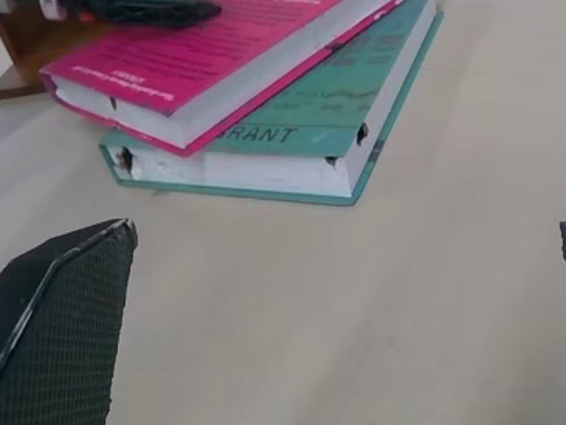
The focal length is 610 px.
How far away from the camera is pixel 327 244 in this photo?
30.6 centimetres

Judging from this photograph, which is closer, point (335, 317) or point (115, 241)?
point (115, 241)

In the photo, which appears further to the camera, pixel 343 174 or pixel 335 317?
pixel 343 174

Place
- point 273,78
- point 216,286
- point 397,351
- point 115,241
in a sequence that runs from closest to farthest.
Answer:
point 115,241, point 397,351, point 216,286, point 273,78

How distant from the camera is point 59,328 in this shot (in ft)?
0.244

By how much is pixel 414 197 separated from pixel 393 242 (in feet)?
0.113

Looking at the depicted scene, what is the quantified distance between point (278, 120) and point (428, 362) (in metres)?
0.165

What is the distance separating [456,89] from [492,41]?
0.068 meters

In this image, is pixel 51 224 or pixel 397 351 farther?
pixel 51 224

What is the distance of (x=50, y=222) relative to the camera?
0.378m

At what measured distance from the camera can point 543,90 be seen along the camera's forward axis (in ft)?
1.193

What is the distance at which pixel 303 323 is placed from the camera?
0.271 meters

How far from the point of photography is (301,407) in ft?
0.789

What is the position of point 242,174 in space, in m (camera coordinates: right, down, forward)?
(-0.023, -0.021, 0.351)

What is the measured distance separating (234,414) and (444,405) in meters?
0.080

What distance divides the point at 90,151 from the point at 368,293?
248mm

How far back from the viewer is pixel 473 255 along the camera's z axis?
0.277 metres

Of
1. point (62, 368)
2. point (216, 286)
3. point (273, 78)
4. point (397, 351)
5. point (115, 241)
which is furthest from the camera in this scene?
point (273, 78)

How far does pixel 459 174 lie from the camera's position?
32.3 centimetres

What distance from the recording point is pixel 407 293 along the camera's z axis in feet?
0.886

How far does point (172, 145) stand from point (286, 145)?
0.212 feet

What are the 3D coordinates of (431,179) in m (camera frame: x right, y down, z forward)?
(0.080, -0.017, 0.325)

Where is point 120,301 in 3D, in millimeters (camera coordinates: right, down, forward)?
(-25, 14, 97)
